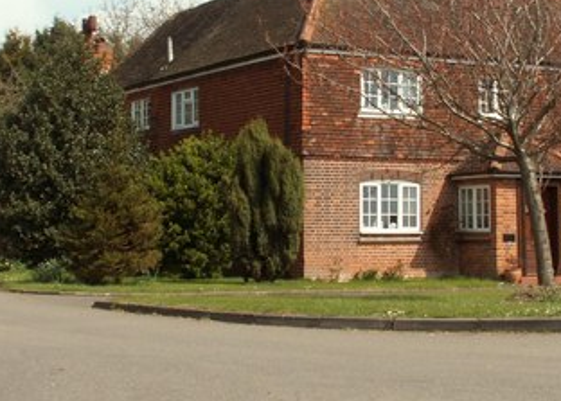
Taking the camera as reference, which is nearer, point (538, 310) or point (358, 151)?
point (538, 310)

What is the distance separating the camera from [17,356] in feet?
47.0

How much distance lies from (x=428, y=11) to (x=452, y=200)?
8856 millimetres

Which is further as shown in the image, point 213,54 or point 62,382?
point 213,54

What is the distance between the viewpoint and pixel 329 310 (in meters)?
17.9

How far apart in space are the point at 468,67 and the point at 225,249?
10.2 metres

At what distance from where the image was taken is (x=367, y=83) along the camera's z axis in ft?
97.1

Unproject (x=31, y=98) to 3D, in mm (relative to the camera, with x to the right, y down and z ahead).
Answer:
(-6623, -2731, 32413)

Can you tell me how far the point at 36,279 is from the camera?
29.9 meters

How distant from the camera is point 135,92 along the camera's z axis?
37.7 metres

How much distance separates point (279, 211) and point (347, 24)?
448 centimetres

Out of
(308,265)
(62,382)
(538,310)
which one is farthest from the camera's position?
(308,265)

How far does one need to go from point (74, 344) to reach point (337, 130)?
47.6ft

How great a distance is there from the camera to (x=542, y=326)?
15.7 meters

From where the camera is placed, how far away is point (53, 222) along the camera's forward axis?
105 ft

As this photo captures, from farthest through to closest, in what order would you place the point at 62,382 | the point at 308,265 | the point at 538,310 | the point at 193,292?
1. the point at 308,265
2. the point at 193,292
3. the point at 538,310
4. the point at 62,382

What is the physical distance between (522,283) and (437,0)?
9.17 metres

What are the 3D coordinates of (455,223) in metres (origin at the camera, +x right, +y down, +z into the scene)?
(4.38, 0.58, 30.36)

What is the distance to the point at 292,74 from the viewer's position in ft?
95.0

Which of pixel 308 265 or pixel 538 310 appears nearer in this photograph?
pixel 538 310

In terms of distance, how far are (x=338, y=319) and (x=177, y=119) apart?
18.8 metres

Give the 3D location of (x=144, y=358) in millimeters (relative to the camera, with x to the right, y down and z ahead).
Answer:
(-1516, 1764, 13782)

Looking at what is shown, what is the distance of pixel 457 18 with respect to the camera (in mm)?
20357
